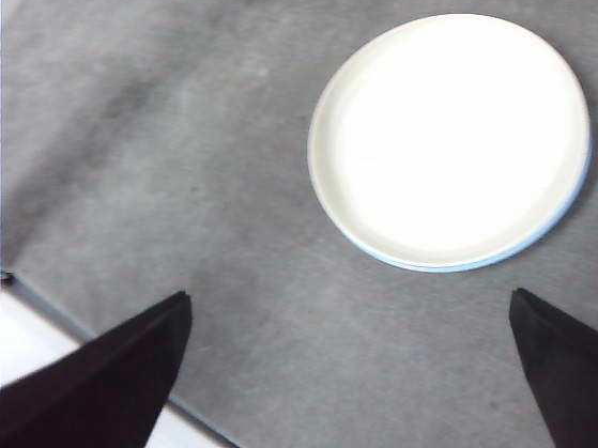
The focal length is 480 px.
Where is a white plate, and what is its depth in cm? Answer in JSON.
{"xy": [450, 129], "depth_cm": 38.9}
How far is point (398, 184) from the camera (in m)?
0.38
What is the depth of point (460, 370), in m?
0.32
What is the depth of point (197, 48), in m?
0.53
